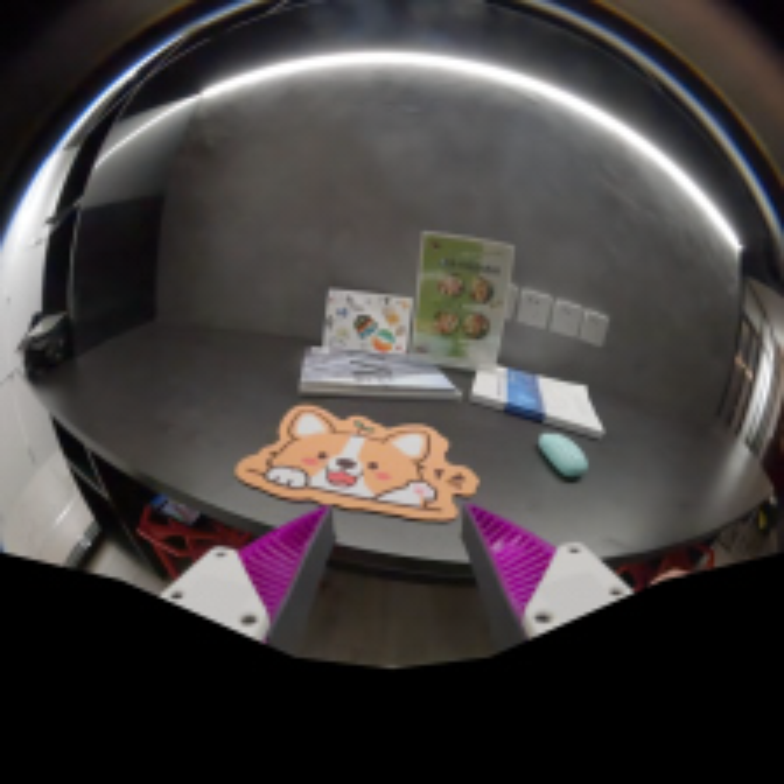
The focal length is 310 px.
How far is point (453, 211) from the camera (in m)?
0.653
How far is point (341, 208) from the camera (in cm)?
67.5
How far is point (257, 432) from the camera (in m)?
0.391
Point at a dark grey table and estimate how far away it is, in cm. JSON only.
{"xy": [211, 393], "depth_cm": 46.2}
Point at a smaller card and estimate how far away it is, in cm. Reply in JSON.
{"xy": [365, 323], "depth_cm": 74.3}
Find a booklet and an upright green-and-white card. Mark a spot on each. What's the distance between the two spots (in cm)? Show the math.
Booklet: pixel (379, 369), depth ≈ 64.3 cm
Upright green-and-white card: pixel (460, 302), depth ≈ 66.9 cm
Difference in the image plane ≈ 23.9 cm
Depth difference = 66.9 − 64.3 = 2.6 cm
Total distance = √(difference in the image plane² + depth difference²) = √(23.9² + 2.6²) = 24.0 cm
